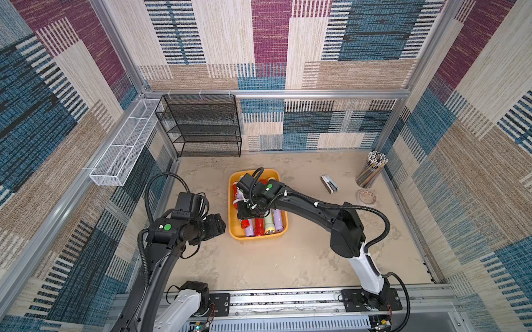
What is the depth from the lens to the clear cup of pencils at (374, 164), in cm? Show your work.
Opposite edges: (368, 176), (380, 151)
Actual size ~ 12.2 cm
Size in pixels = sqrt((380 - 368)**2 + (176 - 151)**2) = 28 px
Focal length ~ 210 px
Distance from the camera = focal length * actual size / size in pixels = 210 * 12.2 / 28 = 91.5 cm
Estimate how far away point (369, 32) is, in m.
0.784
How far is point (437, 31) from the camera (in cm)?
77.0
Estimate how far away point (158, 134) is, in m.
1.097
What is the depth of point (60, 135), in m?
0.578
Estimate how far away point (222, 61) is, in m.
0.858
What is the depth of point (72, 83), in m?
0.615
